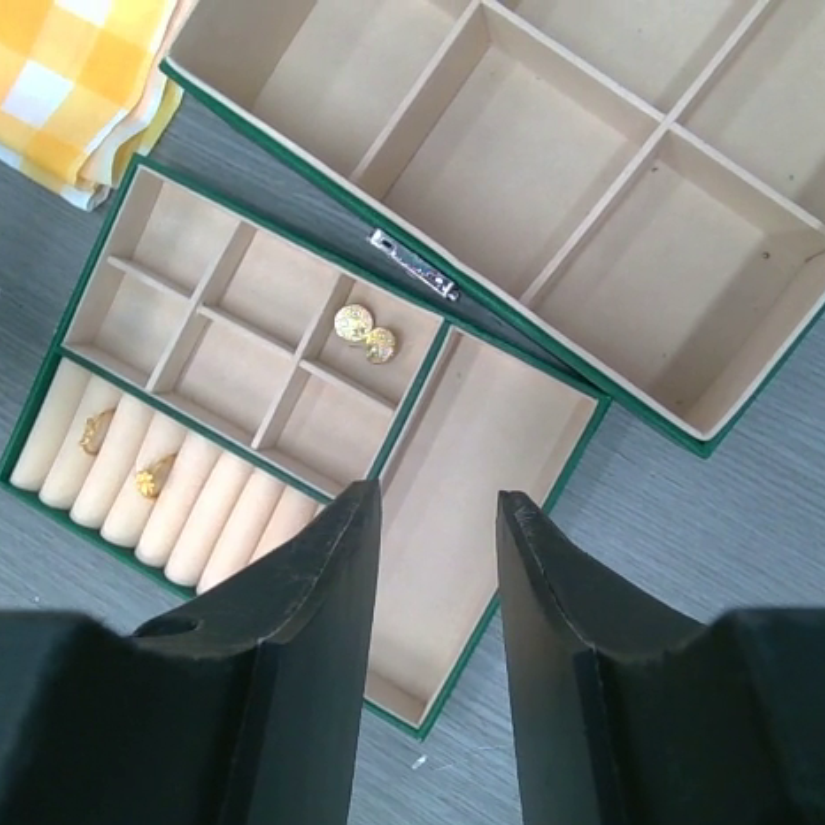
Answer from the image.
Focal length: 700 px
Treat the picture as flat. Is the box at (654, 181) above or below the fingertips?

Above

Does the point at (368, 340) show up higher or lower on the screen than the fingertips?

Higher

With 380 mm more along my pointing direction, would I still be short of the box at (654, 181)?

No

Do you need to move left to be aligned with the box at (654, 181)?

No

